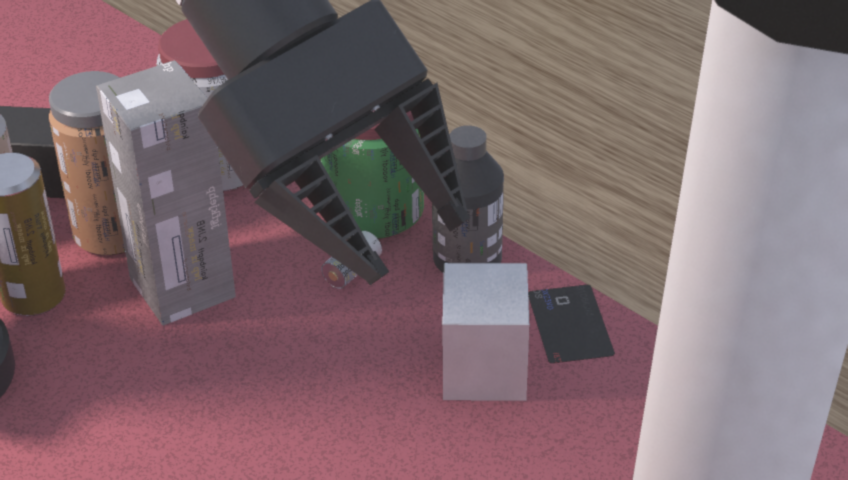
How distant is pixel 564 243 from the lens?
2.318 meters

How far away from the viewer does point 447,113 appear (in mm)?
2567

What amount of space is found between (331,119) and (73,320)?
0.517 m

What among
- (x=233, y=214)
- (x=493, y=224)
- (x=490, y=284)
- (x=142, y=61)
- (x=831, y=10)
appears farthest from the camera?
(x=142, y=61)

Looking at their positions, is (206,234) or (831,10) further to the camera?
(206,234)

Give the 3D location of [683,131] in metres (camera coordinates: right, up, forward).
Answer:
(0.408, 0.171, 2.521)

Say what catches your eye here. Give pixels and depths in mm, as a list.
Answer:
- can (27, 240): 1263 mm
- box (167, 191): 1228 mm

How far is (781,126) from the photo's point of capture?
0.570m

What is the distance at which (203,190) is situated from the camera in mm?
1246

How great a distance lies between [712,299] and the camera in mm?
634

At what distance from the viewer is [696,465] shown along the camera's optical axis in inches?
27.28

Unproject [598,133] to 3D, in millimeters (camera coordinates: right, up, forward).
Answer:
(274, 167, 2520)

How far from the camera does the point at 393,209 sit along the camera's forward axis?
1.362 meters

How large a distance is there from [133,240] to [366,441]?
258 mm

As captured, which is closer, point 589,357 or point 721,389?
point 721,389

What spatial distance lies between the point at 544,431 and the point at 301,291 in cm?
25.1

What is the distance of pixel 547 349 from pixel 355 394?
0.159 metres

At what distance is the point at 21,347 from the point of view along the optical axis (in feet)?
4.227
